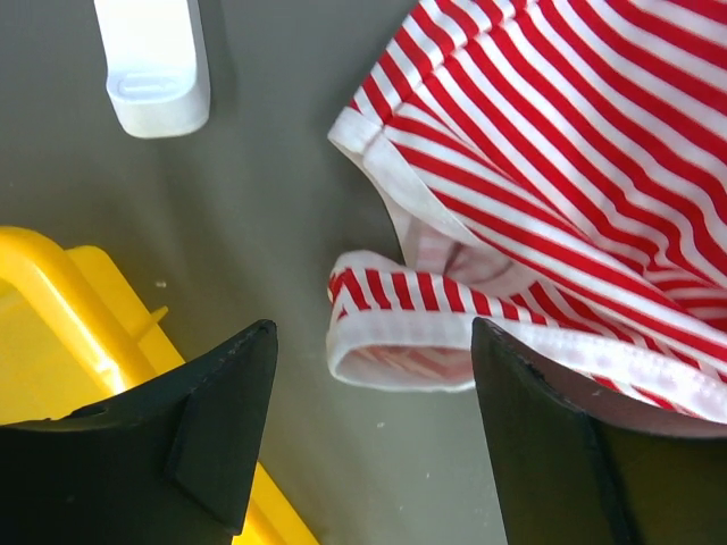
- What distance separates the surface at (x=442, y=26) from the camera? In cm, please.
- 15.7 centimeters.
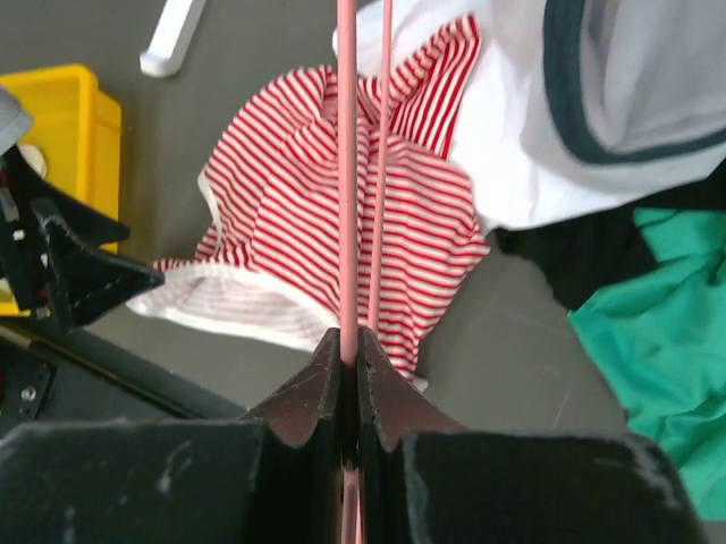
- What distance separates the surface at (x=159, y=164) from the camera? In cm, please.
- 48.0 centimeters.
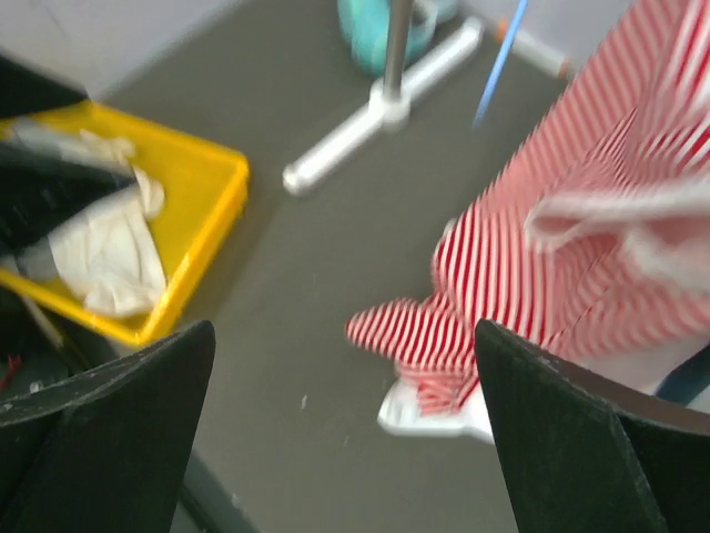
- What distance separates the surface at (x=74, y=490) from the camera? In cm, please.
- 7.4 centimeters.
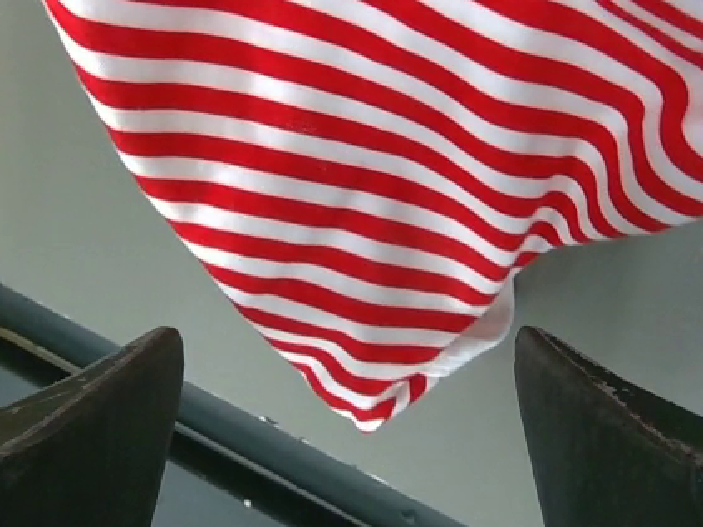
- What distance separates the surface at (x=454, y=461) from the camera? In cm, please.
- 22.0 centimeters.
